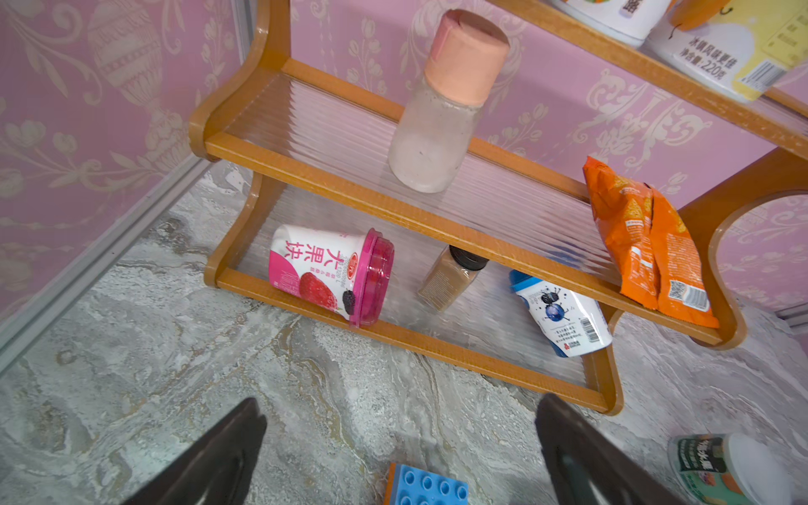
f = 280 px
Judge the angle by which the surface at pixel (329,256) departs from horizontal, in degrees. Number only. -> 39
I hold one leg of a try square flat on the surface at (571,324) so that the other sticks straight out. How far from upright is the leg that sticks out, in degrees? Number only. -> 63
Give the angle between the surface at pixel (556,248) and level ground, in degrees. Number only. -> 5
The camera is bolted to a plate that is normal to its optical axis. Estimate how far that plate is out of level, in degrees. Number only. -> 37
